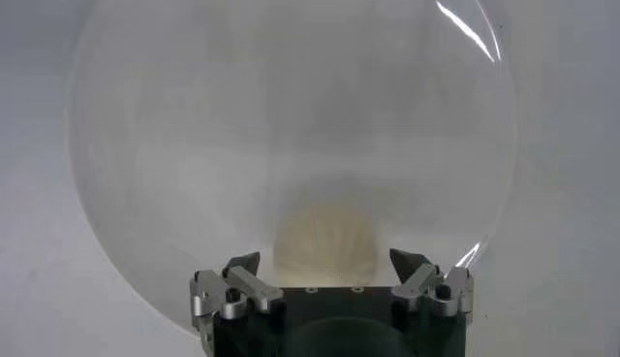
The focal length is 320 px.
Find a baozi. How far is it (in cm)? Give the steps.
Pixel: (326, 243)
Opposite edges: (274, 244), (377, 244)
Size in pixels = 377 - 274 = 103 px
Physical size: about 8.2 cm
Distance = focal length * physical size / size in pixels = 320 * 8.2 / 103 = 25.5 cm
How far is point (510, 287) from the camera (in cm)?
28.9
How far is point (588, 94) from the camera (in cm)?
27.5
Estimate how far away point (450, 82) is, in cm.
24.4
